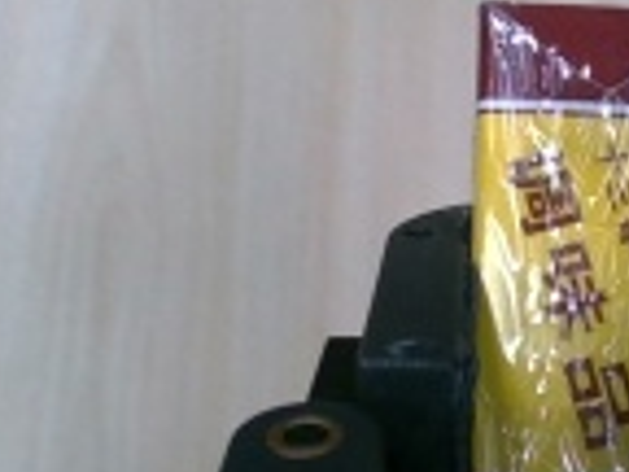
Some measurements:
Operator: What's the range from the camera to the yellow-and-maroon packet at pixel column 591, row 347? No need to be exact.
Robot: It's 8 cm away.
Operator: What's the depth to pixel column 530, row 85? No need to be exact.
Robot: Pixel column 530, row 85 sits about 9 cm away.
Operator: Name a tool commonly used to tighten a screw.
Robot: A screwdriver
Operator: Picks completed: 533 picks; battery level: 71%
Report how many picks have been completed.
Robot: 533 picks have been completed.
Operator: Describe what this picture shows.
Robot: A black gripper part is next to a shiny yellow and maroon packet with Chinese characters, in front of a pale, wood-grained surface.
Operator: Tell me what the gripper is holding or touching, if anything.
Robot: The black gripper part appears to be touching a shiny packet at the right, though a firm grip can't be confirmed.
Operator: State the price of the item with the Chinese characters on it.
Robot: I can't tell its price from the photo.
